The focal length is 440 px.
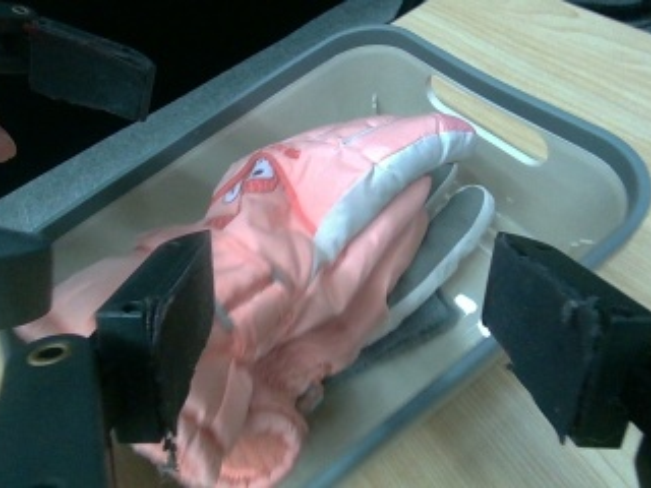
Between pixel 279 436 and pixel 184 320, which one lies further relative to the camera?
pixel 279 436

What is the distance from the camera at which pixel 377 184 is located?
0.582ft

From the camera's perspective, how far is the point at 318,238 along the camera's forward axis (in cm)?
16.7

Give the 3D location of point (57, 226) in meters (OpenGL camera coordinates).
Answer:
(-0.147, 0.010, -0.236)

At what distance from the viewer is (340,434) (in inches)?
8.92

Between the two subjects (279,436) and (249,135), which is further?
(249,135)

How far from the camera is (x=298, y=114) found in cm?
28.5

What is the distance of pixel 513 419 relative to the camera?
219 mm

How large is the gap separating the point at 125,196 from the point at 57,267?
0.056 meters

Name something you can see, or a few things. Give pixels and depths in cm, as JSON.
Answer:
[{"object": "gloves", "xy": [324, 232], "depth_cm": 16.8}]

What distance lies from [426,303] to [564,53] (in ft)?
0.792

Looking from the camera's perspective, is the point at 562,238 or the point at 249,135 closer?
the point at 562,238

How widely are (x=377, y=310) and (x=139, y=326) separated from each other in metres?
0.134

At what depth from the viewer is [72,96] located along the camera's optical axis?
15.7 cm

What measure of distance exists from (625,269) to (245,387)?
0.720ft

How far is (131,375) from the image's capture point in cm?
6.9

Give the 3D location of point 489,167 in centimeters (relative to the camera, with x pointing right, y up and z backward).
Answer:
(9.4, 4.4, -25.9)

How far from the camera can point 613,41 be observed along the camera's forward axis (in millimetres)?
343
